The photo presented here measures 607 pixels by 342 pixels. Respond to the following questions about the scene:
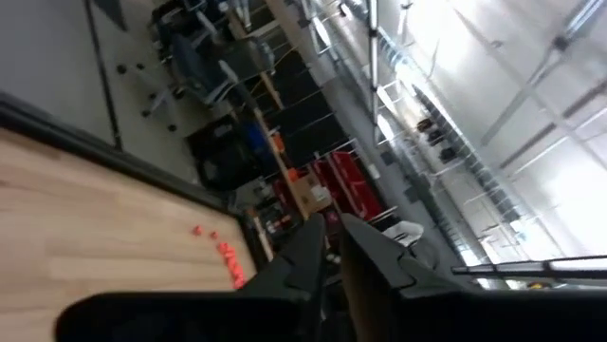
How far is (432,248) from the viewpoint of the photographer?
3989mm

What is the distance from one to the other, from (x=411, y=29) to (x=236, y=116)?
7.555 ft

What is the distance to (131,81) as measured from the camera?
2304mm

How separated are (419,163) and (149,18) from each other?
3.729 meters

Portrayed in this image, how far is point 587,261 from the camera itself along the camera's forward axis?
104.90 inches

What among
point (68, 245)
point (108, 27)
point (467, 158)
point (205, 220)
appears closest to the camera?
point (68, 245)

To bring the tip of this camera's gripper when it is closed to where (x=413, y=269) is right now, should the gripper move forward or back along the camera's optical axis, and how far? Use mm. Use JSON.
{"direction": "back", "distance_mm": 44}

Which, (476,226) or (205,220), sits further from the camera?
(476,226)

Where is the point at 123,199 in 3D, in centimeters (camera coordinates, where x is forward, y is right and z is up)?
(41.6, -24.8, -3.6)

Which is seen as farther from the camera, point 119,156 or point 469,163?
point 469,163

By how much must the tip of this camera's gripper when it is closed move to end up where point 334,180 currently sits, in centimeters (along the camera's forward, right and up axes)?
(352.0, 32.7, -5.3)

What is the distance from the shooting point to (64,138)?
1.138ft

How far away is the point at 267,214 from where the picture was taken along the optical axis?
9.869 feet

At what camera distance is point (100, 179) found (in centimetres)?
39.3

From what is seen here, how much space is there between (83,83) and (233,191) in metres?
1.530

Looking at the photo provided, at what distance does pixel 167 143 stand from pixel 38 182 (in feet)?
7.453

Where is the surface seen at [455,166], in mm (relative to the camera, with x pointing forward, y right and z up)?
(3900, 1911, 91)

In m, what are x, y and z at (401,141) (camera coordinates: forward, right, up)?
(4.259, 1.330, 0.454)

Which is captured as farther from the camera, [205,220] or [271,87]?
[271,87]

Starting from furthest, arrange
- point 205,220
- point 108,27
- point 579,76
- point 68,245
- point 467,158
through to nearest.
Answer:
point 467,158, point 108,27, point 579,76, point 205,220, point 68,245

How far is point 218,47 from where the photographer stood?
2634 mm

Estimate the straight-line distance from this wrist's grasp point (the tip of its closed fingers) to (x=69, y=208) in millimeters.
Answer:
340

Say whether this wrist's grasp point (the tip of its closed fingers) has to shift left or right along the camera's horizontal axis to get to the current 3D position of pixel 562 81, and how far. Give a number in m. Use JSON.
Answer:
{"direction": "right", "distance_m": 1.906}

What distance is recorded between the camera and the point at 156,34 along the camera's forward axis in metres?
3.230

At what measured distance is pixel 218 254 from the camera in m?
0.608

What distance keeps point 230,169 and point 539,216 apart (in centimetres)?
316.6

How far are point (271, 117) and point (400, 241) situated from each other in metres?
1.951
